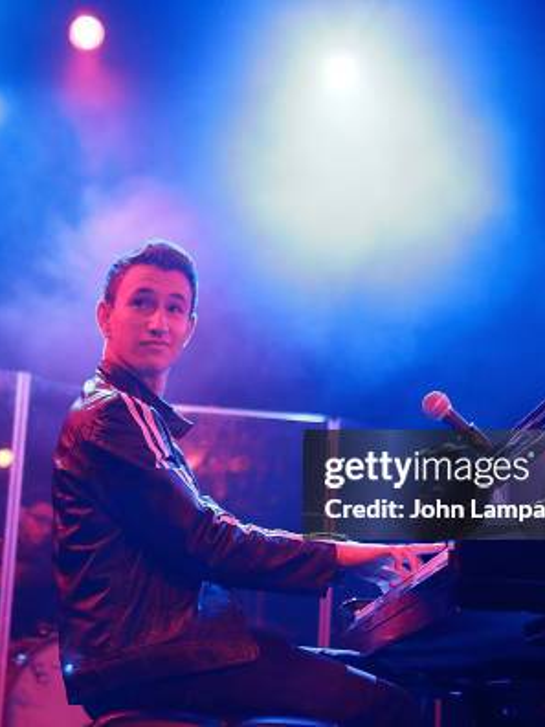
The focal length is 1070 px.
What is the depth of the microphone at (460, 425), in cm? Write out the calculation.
Edges: (423, 396), (493, 445)
True size parallel to the image plane ≈ 21.2 cm
Apparent size = √((493 - 423)² + (445 - 396)²) = 85 px
Depth = focal length × true size / apparent size = 1070 × 21.2 / 85 = 266.9 cm
